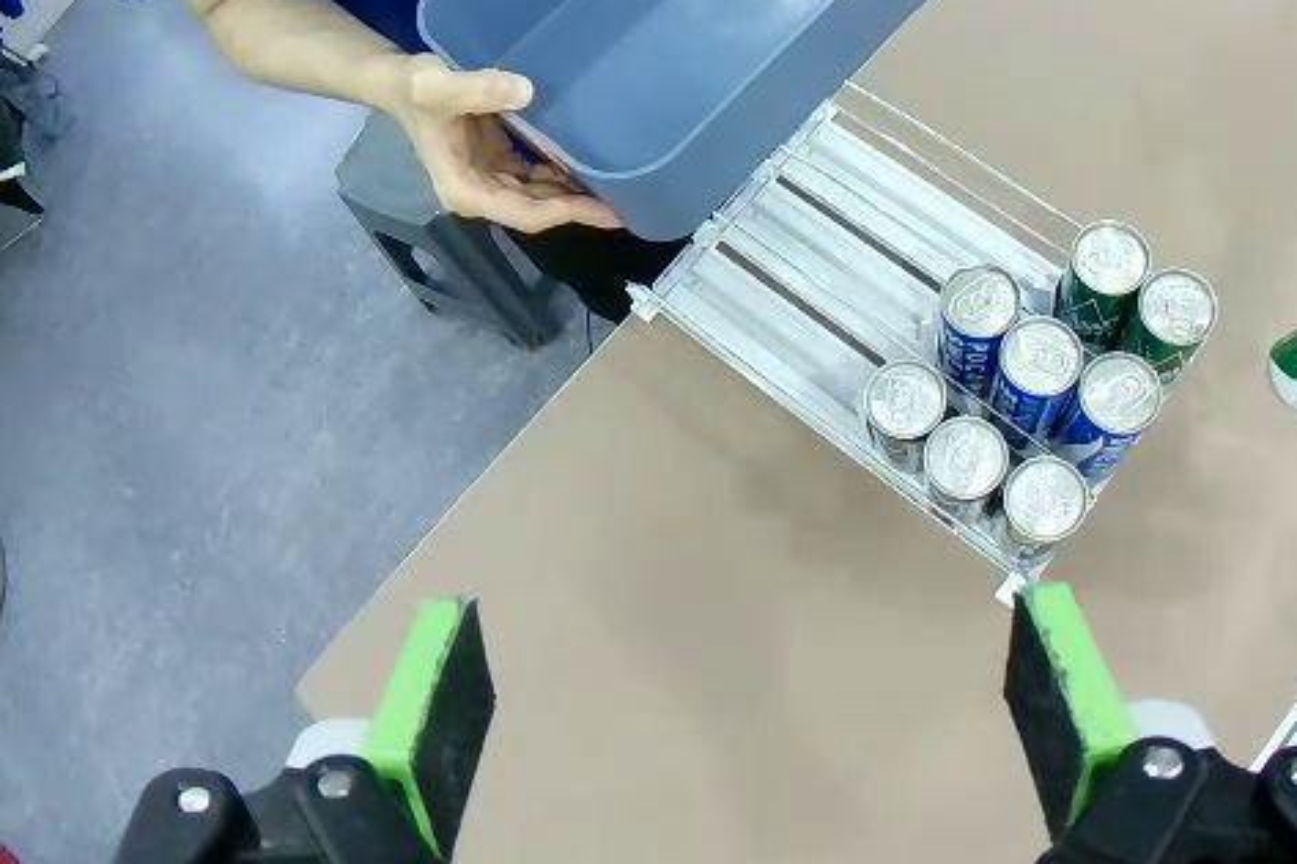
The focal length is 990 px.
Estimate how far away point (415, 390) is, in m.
1.81
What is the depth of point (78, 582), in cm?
175.0
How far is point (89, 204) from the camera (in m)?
2.17
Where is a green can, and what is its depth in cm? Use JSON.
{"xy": [1109, 261], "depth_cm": 60.1}
